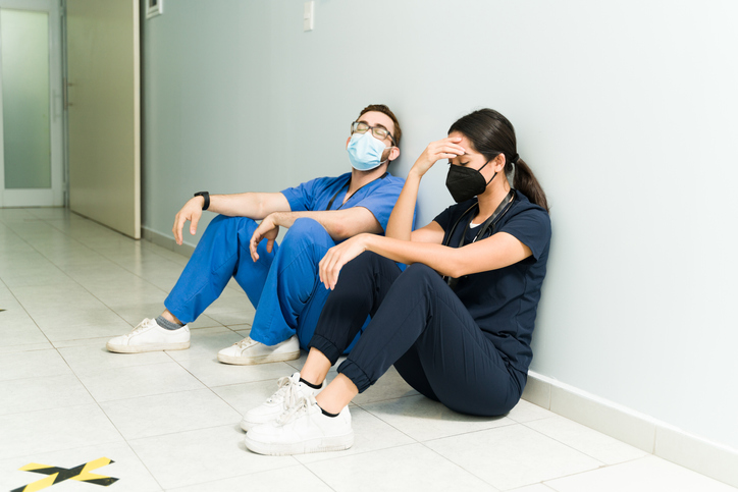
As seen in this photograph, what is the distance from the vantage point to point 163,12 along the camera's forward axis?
480cm

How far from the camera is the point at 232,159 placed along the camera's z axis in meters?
3.96

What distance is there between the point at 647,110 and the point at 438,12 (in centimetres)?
94

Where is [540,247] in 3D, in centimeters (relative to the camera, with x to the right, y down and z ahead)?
(46, 0, 183)

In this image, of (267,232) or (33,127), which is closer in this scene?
(267,232)

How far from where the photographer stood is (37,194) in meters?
7.38

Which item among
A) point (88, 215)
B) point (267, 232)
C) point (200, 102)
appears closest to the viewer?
point (267, 232)

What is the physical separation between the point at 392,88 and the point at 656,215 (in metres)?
1.25

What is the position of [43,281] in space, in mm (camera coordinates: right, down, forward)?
(-1717, 188, 3586)

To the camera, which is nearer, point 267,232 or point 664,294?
point 664,294

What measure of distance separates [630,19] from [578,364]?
36.7 inches

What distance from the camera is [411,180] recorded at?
208 centimetres

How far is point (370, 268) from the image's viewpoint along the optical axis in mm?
1818

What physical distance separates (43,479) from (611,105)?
1.62m

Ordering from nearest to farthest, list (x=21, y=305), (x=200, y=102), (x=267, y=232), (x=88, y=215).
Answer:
(x=267, y=232) → (x=21, y=305) → (x=200, y=102) → (x=88, y=215)

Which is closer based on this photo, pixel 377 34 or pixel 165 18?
pixel 377 34

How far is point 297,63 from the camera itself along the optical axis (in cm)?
323

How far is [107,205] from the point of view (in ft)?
19.4

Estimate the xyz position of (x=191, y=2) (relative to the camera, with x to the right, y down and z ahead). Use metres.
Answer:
(-1.13, -1.55, 4.33)

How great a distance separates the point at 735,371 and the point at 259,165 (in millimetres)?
2637

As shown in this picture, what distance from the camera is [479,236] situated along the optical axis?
6.32ft

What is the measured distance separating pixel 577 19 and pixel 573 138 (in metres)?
0.32

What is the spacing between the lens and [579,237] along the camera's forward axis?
1.89 m
